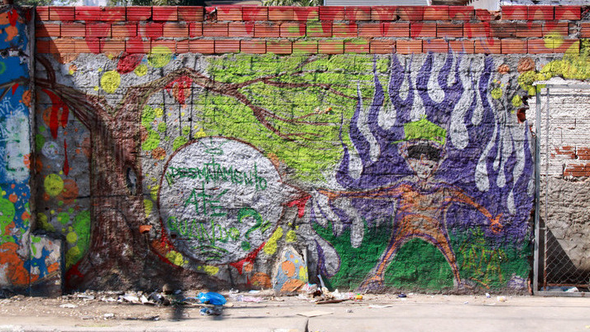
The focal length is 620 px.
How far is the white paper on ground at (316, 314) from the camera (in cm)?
573.2
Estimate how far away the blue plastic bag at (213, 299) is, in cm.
612.1
